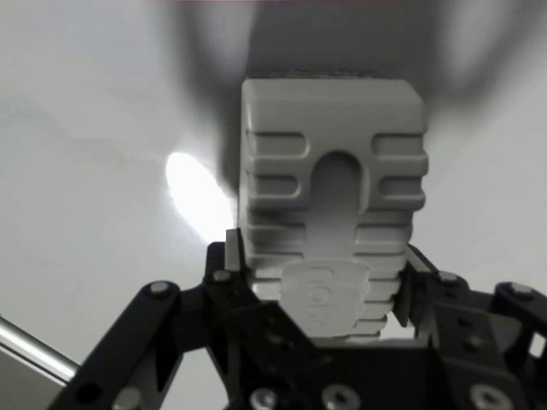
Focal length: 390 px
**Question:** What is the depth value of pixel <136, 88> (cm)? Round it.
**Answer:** approximately 15 centimetres

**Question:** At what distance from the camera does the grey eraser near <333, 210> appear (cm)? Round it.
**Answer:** approximately 13 centimetres

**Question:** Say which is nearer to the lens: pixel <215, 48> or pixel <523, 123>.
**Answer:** pixel <215, 48>

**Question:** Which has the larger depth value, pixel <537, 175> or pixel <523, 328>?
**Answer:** pixel <537, 175>

